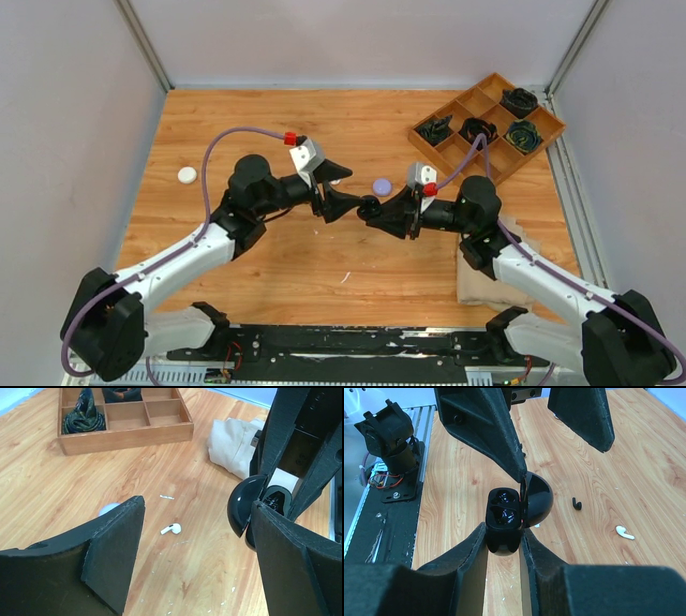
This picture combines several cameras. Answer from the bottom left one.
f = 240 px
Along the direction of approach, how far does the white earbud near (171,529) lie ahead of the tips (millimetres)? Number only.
99
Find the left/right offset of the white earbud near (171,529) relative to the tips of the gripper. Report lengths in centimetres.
4.4 left
